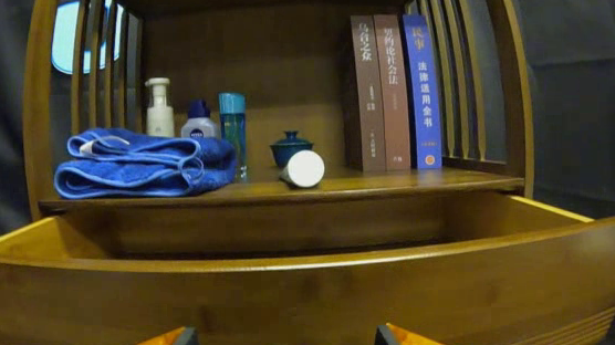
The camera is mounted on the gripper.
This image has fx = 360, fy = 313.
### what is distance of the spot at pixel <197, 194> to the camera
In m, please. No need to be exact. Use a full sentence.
In camera coordinates, the spot at pixel <197, 194> has a depth of 0.35m.

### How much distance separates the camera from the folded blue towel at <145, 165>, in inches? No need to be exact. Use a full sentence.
The folded blue towel at <145, 165> has a depth from the camera of 13in.

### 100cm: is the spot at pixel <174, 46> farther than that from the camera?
no

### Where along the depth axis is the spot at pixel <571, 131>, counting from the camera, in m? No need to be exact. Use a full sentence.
Relative to the camera, the spot at pixel <571, 131> sits at a depth of 0.74m.

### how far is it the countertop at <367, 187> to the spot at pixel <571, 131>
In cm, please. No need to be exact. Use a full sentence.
The spot at pixel <571, 131> lies at a distance from the countertop at <367, 187> of about 74cm.

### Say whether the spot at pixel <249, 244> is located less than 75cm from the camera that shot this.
yes

